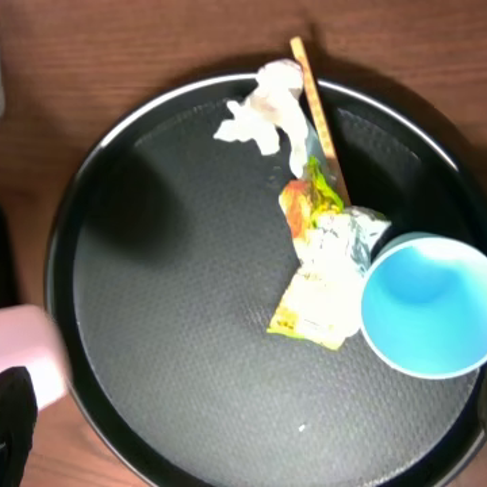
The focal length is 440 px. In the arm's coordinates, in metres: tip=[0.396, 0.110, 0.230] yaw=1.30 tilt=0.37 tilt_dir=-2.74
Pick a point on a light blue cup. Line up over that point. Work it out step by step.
Light blue cup: pixel (437, 306)
Going straight down, the gripper lands at: (331, 254)
Gap right in the image ~ 0.070 m
Gap up in the image ~ -0.034 m
Image right, in the arm's axes = (cos(yaw), sin(yaw)) = (cos(1.30), sin(1.30)) = (0.267, 0.964)
Image up, in the arm's axes = (-sin(yaw), cos(yaw)) = (-0.964, 0.267)
Move = gap right * image right + gap up * image up = 0.070 * (0.267, 0.964) + (-0.034) * (-0.964, 0.267) = (0.051, 0.058) m
Goal = tip + move = (0.396, 0.110) + (0.051, 0.058) = (0.447, 0.168) m
Length of the move = sqrt(0.051**2 + 0.058**2) = 0.077 m
Lined up already (within 0.02 m)? 0.077 >= 0.02, so no
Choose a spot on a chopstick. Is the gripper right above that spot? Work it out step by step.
Chopstick: pixel (298, 49)
Going straight down, the gripper lands at: (331, 254)
Gap right in the image ~ -0.025 m
Gap up in the image ~ 0.130 m
Image right, in the arm's axes = (cos(yaw), sin(yaw)) = (cos(1.30), sin(1.30)) = (0.267, 0.964)
Image up, in the arm's axes = (-sin(yaw), cos(yaw)) = (-0.964, 0.267)
Move = gap right * image right + gap up * image up = -0.025 * (0.267, 0.964) + 0.130 * (-0.964, 0.267) = (-0.132, 0.011) m
Goal = tip + move = (0.396, 0.110) + (-0.132, 0.011) = (0.264, 0.121) m
Length of the move = sqrt((-0.132)**2 + 0.011**2) = 0.132 m
Lined up (within 0.02 m)? 0.132 >= 0.02, so no
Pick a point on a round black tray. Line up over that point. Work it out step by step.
Round black tray: pixel (223, 405)
Going straight down, the gripper lands at: (331, 254)
Gap right in the image ~ -0.087 m
Gap up in the image ~ -0.138 m
Image right, in the arm's axes = (cos(yaw), sin(yaw)) = (cos(1.30), sin(1.30)) = (0.267, 0.964)
Image up, in the arm's axes = (-sin(yaw), cos(yaw)) = (-0.964, 0.267)
Move = gap right * image right + gap up * image up = -0.087 * (0.267, 0.964) + (-0.138) * (-0.964, 0.267) = (0.110, -0.121) m
Goal = tip + move = (0.396, 0.110) + (0.110, -0.121) = (0.506, -0.011) m
Length of the move = sqrt(0.110**2 + (-0.121)**2) = 0.164 m
Lined up already (within 0.02 m)? 0.164 >= 0.02, so no
